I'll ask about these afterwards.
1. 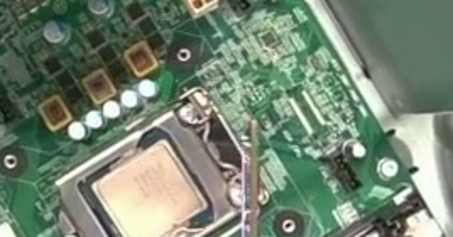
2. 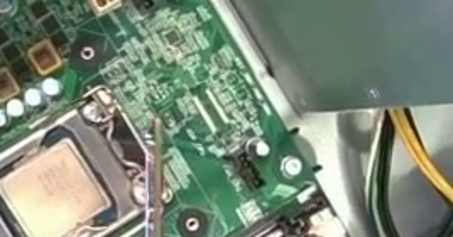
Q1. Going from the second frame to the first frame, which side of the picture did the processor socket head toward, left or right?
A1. right

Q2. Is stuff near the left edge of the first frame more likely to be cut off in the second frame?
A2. yes

